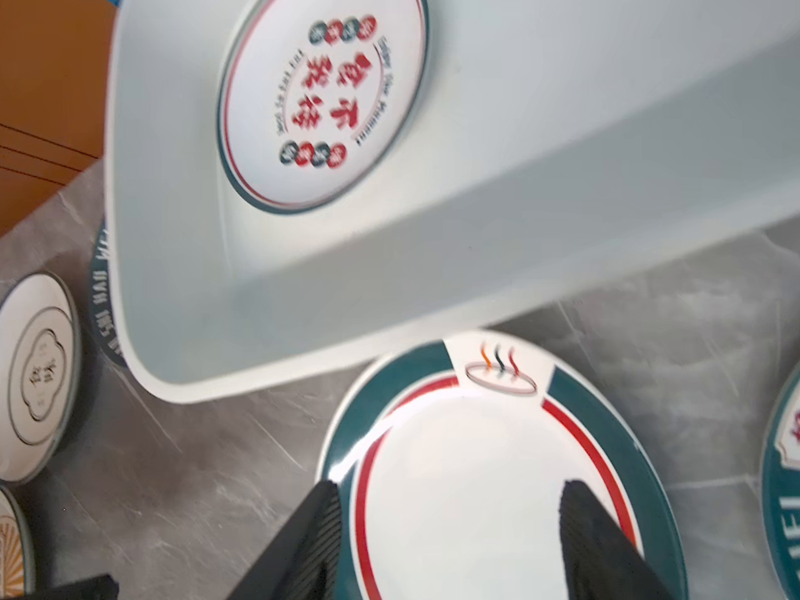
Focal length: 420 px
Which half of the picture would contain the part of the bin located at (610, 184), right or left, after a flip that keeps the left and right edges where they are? right
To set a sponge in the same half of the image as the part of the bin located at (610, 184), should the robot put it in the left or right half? right
